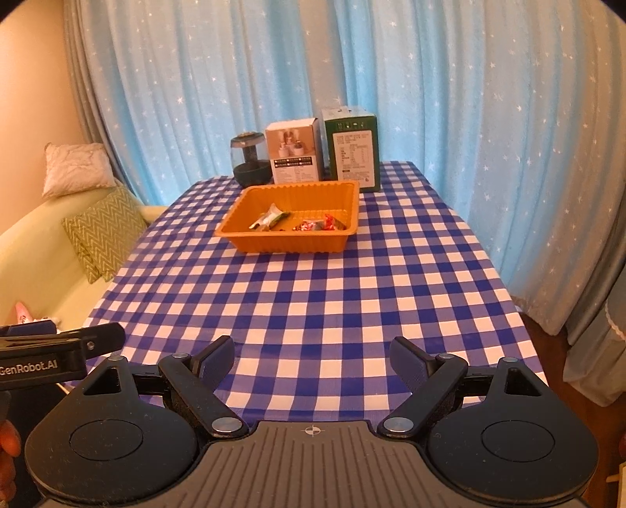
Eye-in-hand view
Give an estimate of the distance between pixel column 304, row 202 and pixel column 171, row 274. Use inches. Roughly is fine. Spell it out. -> Fourteen inches
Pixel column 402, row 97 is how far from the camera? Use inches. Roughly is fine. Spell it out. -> Thirty-one inches
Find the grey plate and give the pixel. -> Grey plate not found
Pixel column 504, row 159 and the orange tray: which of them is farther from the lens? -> Pixel column 504, row 159
